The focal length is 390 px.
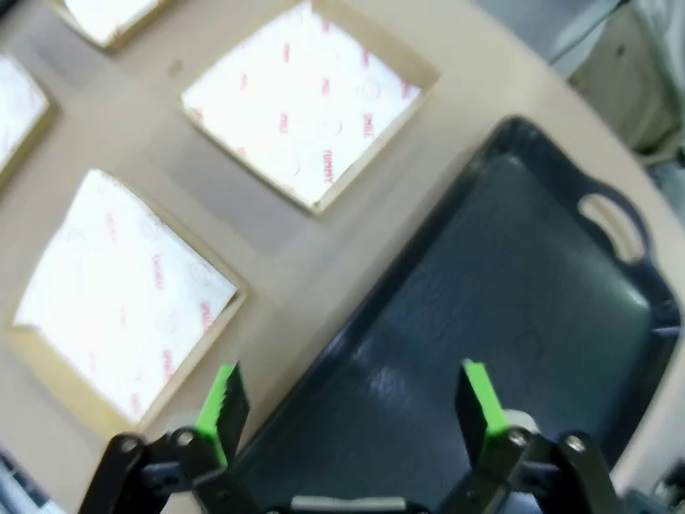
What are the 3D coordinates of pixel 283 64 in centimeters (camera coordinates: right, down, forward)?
(-4.8, -14.8, 25.8)

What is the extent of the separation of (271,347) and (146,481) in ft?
0.551

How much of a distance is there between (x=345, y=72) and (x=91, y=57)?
0.219 metres

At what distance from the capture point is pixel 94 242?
0.227 m

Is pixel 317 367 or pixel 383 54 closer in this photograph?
pixel 317 367

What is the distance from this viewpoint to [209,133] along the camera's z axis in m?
0.245

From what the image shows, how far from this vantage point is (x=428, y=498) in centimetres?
25.3

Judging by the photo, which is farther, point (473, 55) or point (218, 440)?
point (473, 55)

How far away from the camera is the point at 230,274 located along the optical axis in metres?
0.249

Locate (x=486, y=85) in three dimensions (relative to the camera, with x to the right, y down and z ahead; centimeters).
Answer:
(11.8, -15.4, 29.2)

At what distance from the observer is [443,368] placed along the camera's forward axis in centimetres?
26.2

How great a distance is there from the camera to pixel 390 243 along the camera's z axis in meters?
0.267

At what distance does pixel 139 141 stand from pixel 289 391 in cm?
20.4

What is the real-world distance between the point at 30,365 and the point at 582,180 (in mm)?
443

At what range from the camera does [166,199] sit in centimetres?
24.6

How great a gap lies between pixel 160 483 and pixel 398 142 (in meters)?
0.257

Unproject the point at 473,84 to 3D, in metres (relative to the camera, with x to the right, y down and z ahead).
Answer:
(0.106, -0.152, 0.290)

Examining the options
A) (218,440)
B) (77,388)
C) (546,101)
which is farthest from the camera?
(546,101)

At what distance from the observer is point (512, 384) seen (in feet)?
0.882

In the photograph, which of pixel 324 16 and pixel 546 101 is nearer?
pixel 324 16

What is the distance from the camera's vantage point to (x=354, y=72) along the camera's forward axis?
10.63 inches

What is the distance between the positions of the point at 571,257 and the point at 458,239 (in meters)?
0.108

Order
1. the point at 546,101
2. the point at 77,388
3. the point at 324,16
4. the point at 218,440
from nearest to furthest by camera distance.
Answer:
the point at 218,440 < the point at 77,388 < the point at 324,16 < the point at 546,101
